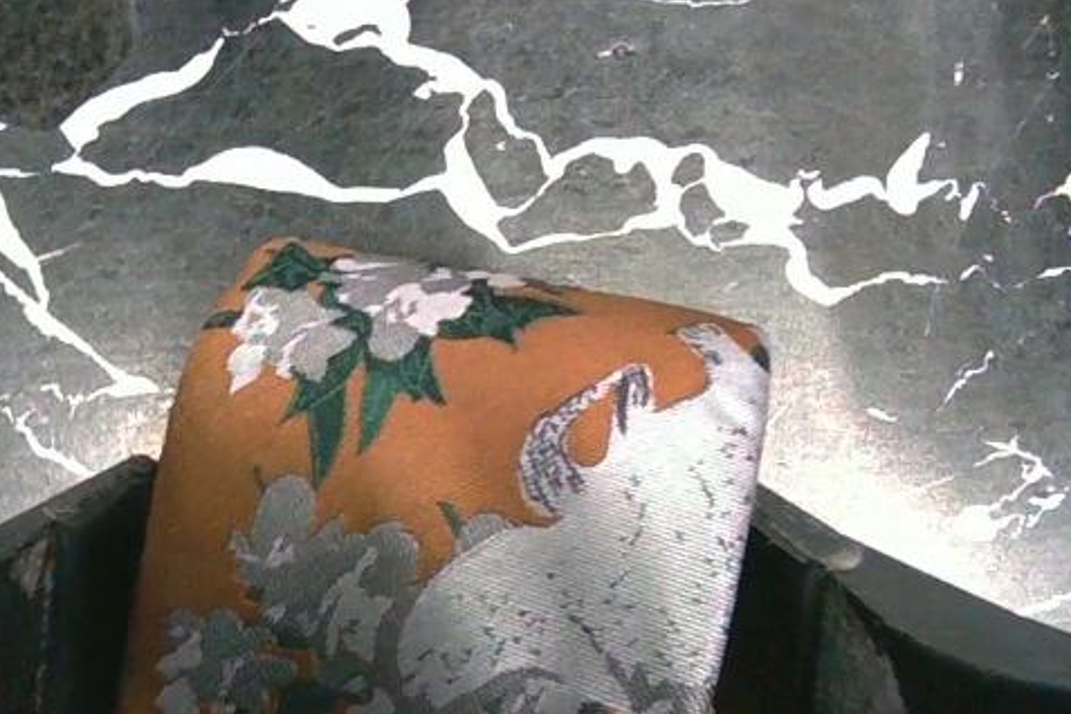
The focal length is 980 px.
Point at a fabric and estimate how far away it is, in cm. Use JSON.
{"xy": [452, 501], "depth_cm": 10.1}
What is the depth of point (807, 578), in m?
0.10
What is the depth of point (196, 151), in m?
0.15
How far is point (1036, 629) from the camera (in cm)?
8.0
